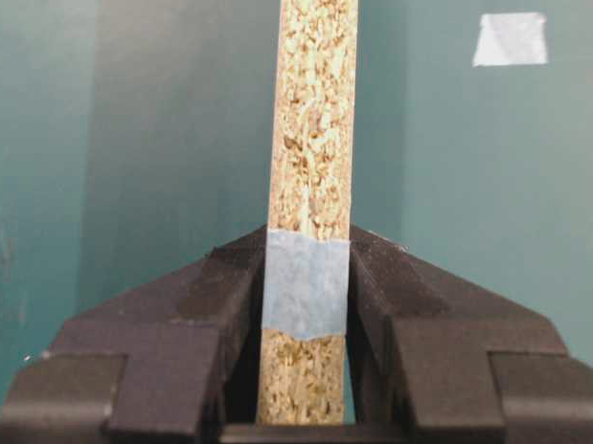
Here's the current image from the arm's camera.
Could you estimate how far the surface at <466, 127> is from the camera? The surface at <466, 127> sits about 19.2 centimeters away.
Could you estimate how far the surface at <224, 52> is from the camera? The surface at <224, 52> sits about 19.2 centimeters away.
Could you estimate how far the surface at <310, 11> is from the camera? The surface at <310, 11> sits about 12.0 centimeters away.
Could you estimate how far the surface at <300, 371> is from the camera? The surface at <300, 371> sits about 10.9 centimeters away.
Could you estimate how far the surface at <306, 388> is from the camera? The surface at <306, 388> sits about 10.9 centimeters away.
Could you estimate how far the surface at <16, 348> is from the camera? The surface at <16, 348> sits about 17.2 centimeters away.
